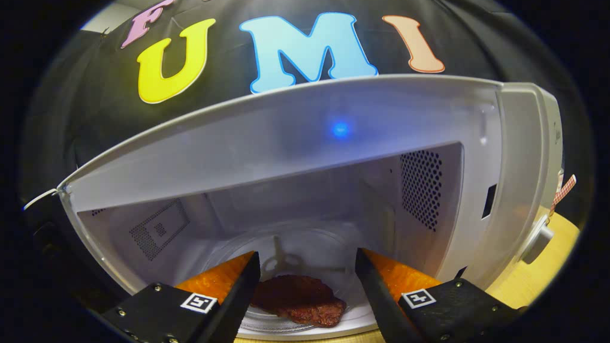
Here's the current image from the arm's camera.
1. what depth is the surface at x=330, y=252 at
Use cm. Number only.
23.8
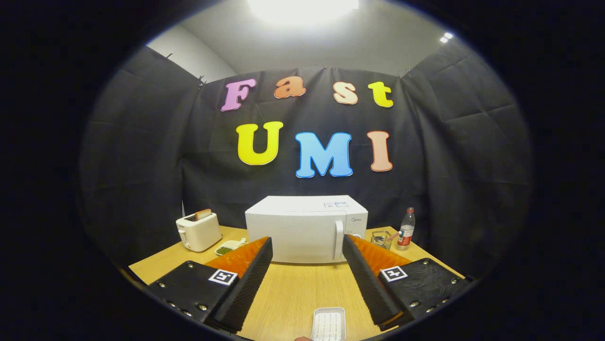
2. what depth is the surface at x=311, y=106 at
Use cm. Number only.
92.5
